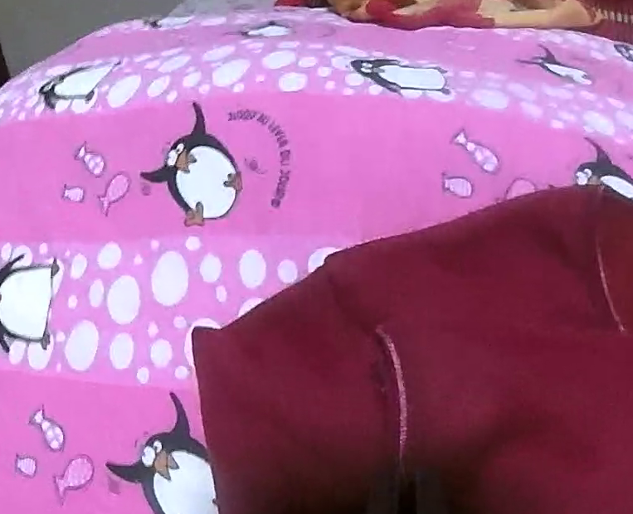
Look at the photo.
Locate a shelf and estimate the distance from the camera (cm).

no shelf in this image

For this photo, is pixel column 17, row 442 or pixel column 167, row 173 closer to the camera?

pixel column 17, row 442

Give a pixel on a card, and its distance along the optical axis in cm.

not in the image

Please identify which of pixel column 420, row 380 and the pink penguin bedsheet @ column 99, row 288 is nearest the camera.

pixel column 420, row 380

